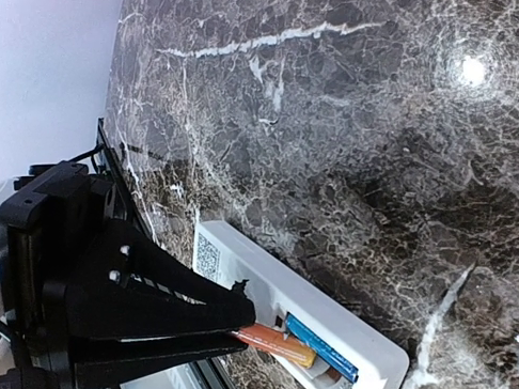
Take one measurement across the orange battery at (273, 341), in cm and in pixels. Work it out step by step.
True span ≈ 3.4 cm
Edges: (241, 329), (314, 357)
Span in the image = √((314 - 241)² + (357 - 329)²) = 78 px
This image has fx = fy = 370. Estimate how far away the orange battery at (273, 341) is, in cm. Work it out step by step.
Depth = focal length × true span / span in the image = 370 × 3.4 / 78 = 16.1 cm
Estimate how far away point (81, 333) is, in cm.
11.4
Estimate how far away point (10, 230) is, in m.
0.096
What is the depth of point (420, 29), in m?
0.110
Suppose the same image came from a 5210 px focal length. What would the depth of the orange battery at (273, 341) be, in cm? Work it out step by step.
Depth = focal length × true span / span in the image = 5210 × 3.4 / 78 = 227.1 cm
